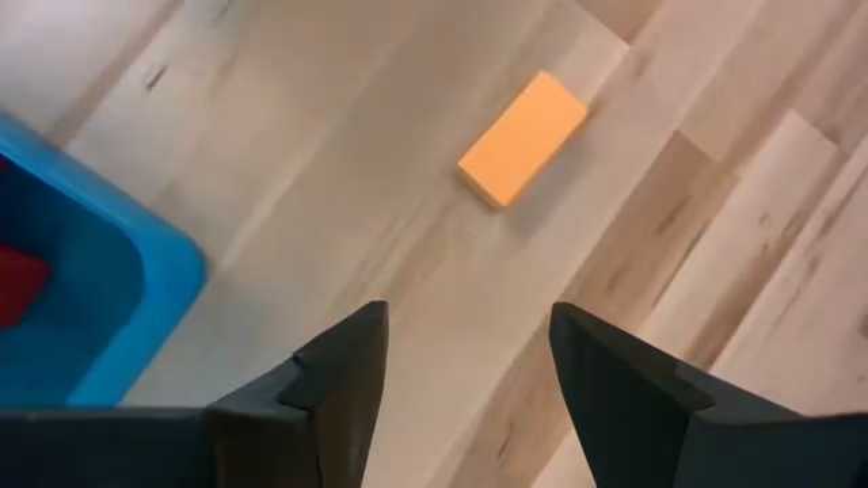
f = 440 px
direction to move the red block at 25,271 to reach the orange block at 507,156, left or right: right
Toward the orange block at 507,156, the red block at 25,271 must move in the image in this vertical direction: up.
